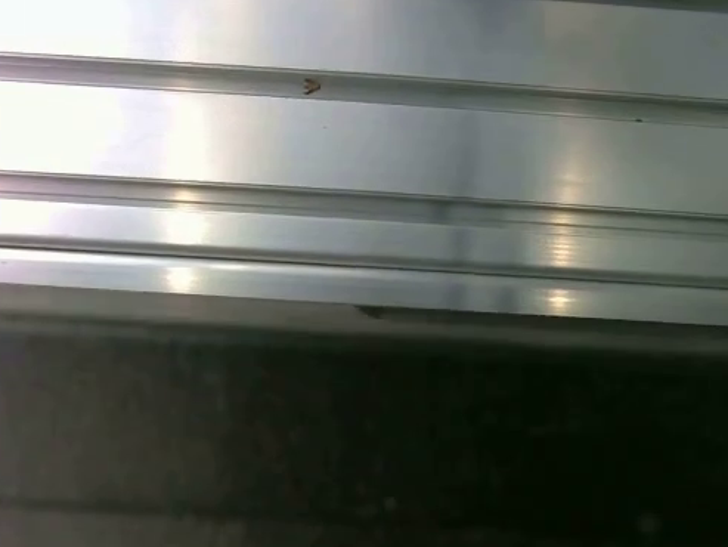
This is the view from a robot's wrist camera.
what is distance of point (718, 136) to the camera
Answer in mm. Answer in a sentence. The range from the camera to point (718, 136) is 213 mm.
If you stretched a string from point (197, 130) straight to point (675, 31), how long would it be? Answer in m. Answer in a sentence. The segment joining point (197, 130) and point (675, 31) has a length of 0.172 m.
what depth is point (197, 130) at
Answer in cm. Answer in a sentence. From the lens, point (197, 130) is about 20.5 cm away.
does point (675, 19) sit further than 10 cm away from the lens Yes.
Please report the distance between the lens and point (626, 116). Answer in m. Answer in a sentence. Measured from the camera, point (626, 116) is 0.212 m away.
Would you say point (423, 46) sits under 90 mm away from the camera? No.
